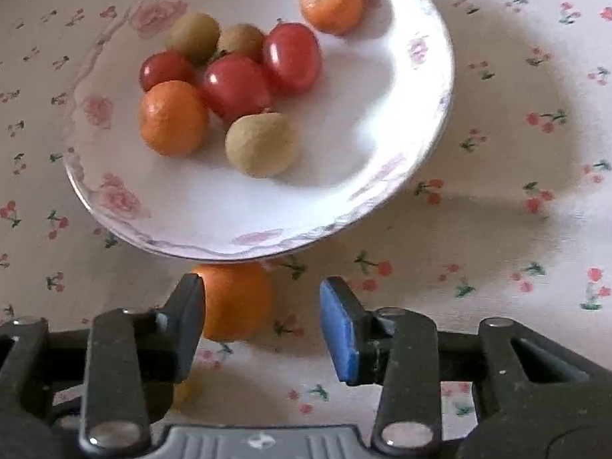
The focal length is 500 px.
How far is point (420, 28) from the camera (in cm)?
21.4
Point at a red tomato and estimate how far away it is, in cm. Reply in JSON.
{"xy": [290, 50], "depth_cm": 22.3}
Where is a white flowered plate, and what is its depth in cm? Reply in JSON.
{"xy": [372, 119], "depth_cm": 22.0}
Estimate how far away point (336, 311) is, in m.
0.113
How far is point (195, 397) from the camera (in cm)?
18.8
